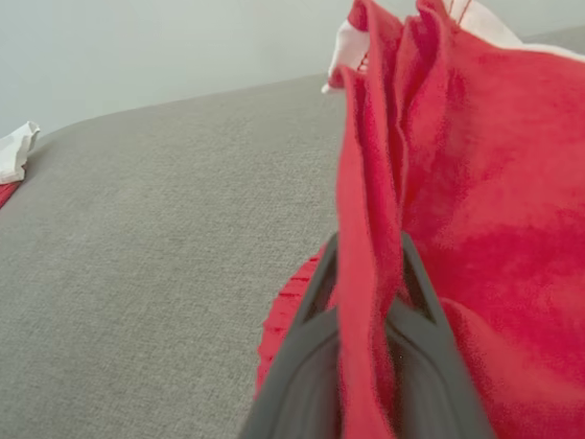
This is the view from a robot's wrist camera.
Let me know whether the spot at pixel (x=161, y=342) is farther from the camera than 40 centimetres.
No.
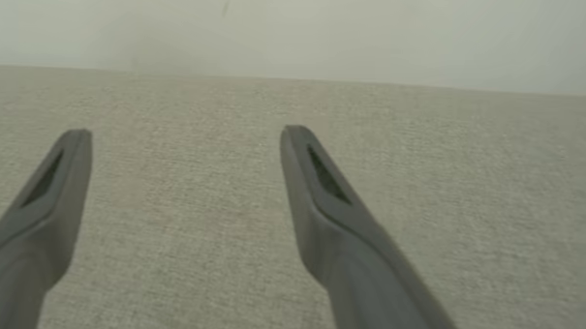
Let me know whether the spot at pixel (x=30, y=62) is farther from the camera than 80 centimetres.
No.
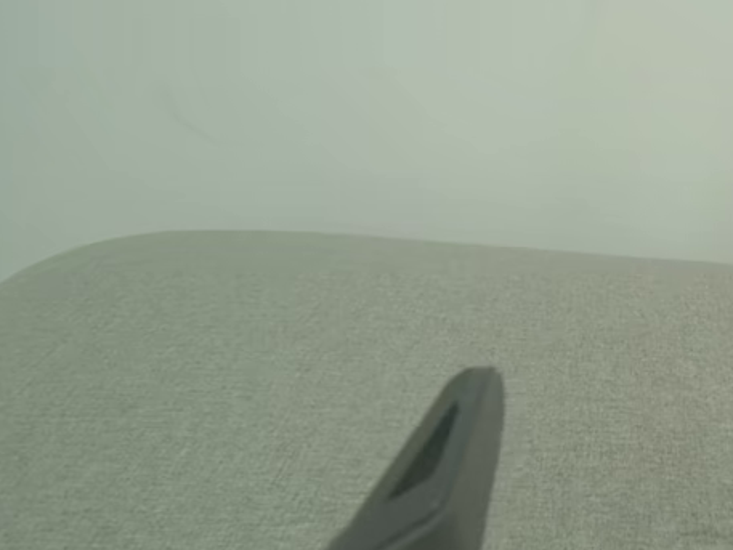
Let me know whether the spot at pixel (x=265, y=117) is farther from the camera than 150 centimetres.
No.
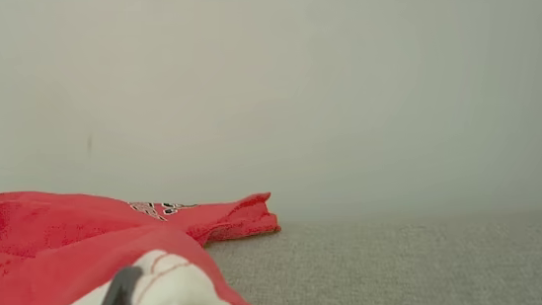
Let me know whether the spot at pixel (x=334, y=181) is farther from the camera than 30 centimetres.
Yes.
